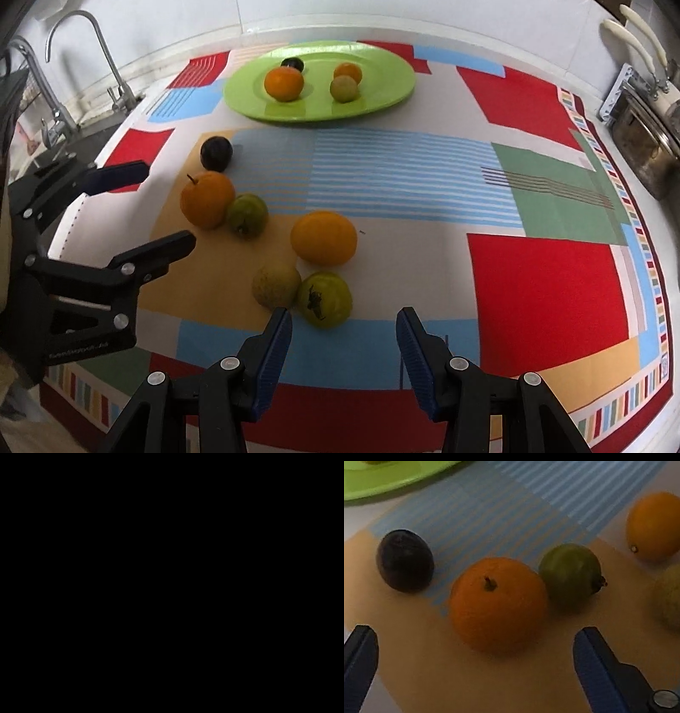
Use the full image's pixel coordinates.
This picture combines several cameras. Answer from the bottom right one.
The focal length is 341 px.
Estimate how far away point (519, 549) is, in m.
0.173
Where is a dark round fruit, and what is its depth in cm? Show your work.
Location: (405, 561)
Opposite edges: (405, 529), (405, 593)
Size in the image = 593 - 529 = 64 px
Physical size ≈ 3.0 cm
Depth = focal length × physical size / size in the image = 341 × 3.0 / 64 = 16.0 cm
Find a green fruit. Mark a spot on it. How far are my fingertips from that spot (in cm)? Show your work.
Where the fingertips would meet: pixel (474, 631), depth ≈ 13.1 cm
Green fruit: pixel (571, 576), depth ≈ 13.4 cm
Ahead = object depth - fingertip depth = 13.4 - 13.1 = 0.3 cm
Right of the fingertips ≈ 3.9 cm
Down from the fingertips ≈ -2.1 cm
Straight-line distance = √(ahead² + right² + down²) = √(0.3² + 3.9² + (-2.1)²) = 4.4 cm
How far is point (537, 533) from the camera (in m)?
0.177
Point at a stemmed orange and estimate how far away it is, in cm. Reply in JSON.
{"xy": [497, 605], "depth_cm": 12.1}
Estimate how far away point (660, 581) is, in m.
0.131
